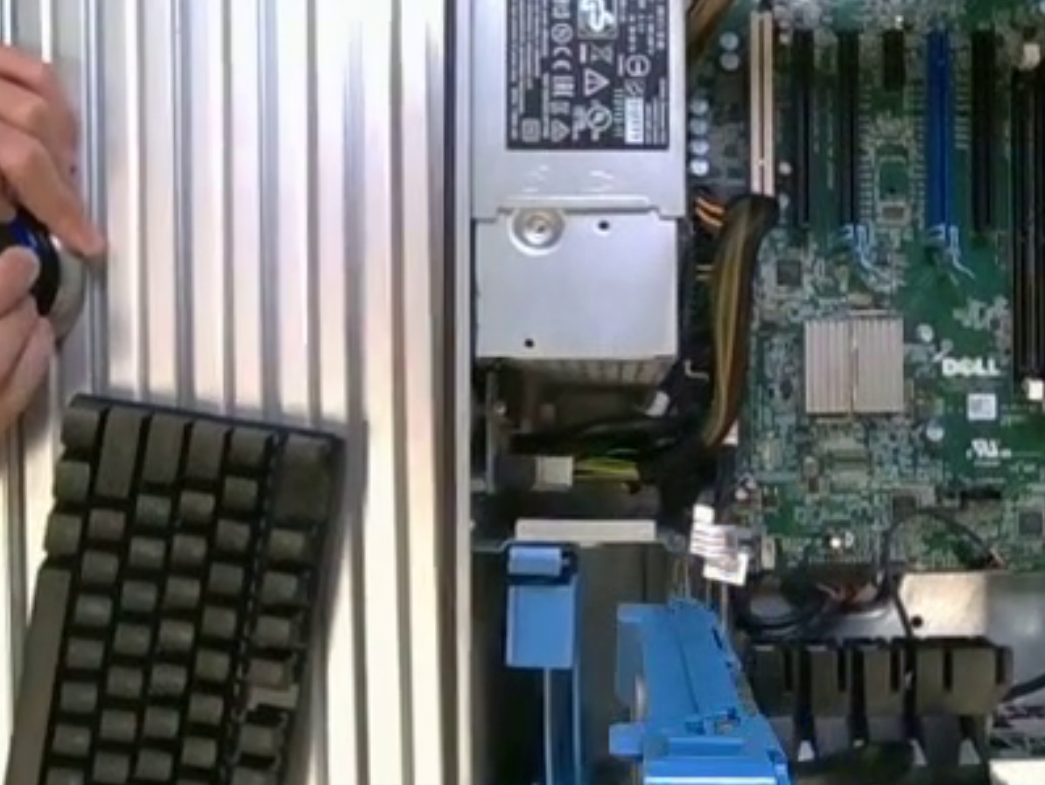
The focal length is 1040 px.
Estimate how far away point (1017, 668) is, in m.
0.485
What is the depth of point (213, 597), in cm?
45.2
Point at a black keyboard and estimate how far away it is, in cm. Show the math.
Pixel: (156, 702)
Opposite edges: (15, 729), (287, 775)
Apparent size = √((287 − 15)² + (775 − 729)²) = 276 px
Real size ≈ 12.2 cm
Distance = focal length × real size ÷ apparent size = 1040 × 12.2 ÷ 276 = 46.0 cm
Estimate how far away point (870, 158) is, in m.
0.470
